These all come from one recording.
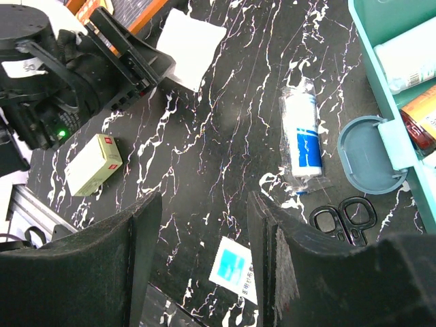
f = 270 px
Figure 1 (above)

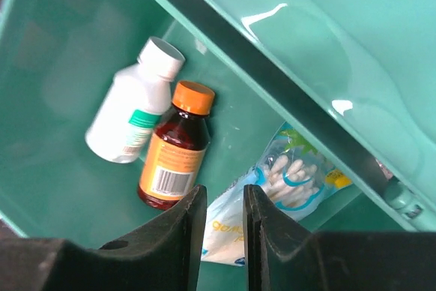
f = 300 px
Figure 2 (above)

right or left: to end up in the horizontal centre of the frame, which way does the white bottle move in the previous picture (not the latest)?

left

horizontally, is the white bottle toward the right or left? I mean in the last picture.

left

